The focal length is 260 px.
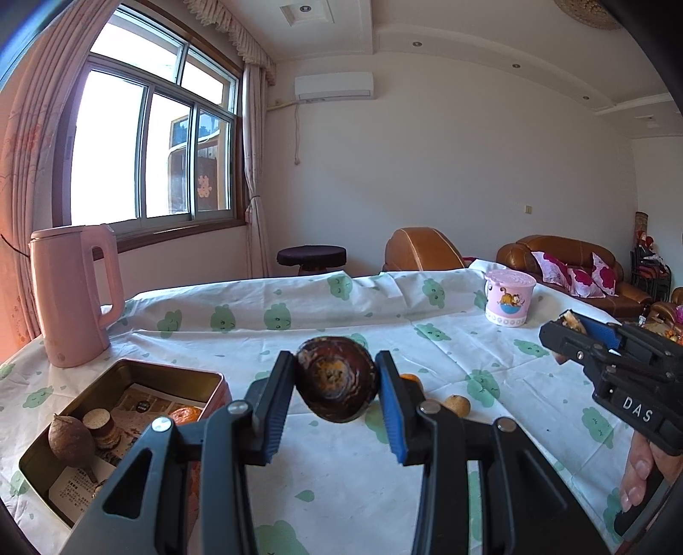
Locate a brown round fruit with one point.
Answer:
(71, 436)

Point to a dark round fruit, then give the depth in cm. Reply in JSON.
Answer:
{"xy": [336, 378], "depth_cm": 10.5}

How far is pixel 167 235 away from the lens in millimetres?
1297

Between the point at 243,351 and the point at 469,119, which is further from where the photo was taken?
the point at 469,119

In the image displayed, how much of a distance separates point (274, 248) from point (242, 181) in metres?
0.762

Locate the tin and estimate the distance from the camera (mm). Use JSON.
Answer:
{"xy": [128, 423], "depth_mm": 180}

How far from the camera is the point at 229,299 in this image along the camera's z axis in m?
0.413

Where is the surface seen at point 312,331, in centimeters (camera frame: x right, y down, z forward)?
(-3.3, 6.0, 39.9)

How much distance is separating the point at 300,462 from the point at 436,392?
6.15 inches

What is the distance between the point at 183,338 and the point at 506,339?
51.0 centimetres

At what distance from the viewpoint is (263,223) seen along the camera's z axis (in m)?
2.331

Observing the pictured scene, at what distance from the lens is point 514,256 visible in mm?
2014

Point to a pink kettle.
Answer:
(75, 295)

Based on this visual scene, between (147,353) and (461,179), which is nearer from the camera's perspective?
(147,353)

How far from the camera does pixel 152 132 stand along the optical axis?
1.093m

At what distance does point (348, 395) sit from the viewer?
0.335 feet

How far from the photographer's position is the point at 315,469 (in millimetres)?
168

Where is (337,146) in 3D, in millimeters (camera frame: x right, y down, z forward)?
(33, -1429, 2274)

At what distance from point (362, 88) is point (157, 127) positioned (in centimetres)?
186.2

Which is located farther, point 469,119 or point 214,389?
point 469,119

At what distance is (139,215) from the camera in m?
1.117
